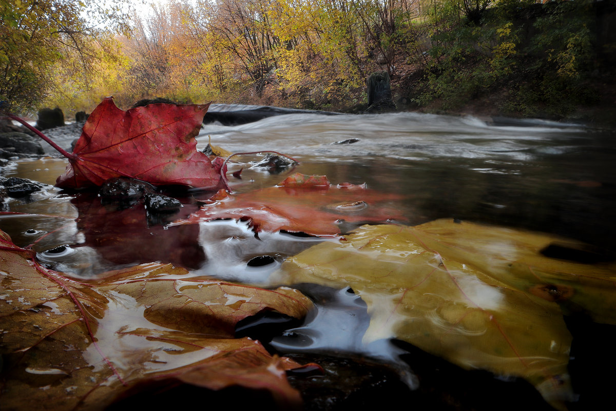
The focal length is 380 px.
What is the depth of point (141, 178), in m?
0.327
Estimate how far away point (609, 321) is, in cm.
15.7
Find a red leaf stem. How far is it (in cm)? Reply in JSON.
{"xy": [44, 138], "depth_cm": 27.8}
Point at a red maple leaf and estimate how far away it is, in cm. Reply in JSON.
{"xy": [301, 206], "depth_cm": 29.3}
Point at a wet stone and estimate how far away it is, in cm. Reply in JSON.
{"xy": [122, 189], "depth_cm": 31.9}
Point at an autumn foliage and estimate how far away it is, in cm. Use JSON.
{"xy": [141, 148], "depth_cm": 30.1}
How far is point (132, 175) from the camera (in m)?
0.323
